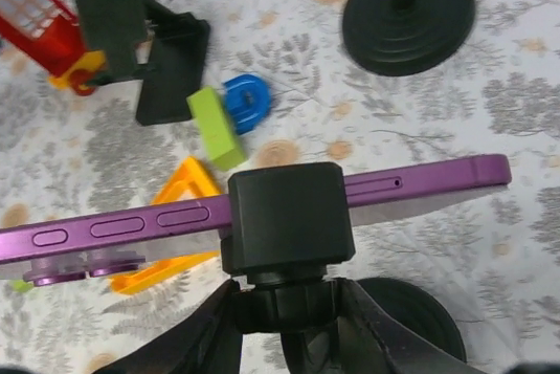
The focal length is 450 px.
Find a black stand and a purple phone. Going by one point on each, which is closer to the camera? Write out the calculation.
Black stand: at (409, 13), depth ≈ 36.7 cm
Purple phone: at (94, 245), depth ≈ 11.4 cm
Comparison: 11.4 < 36.7
Closer: purple phone
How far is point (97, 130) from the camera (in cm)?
47.9
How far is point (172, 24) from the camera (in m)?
0.450
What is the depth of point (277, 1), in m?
0.445
